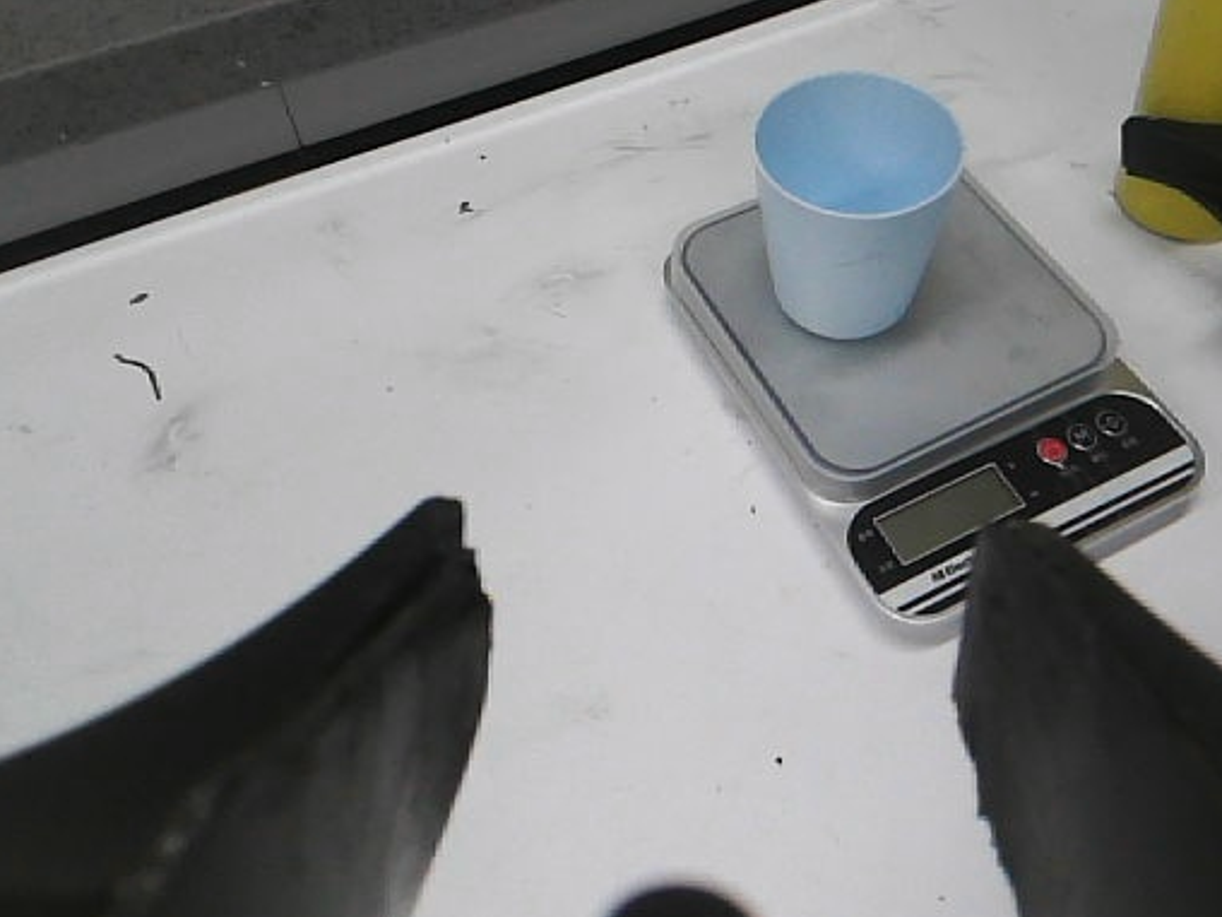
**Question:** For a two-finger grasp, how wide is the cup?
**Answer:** About 6.5 centimetres across.

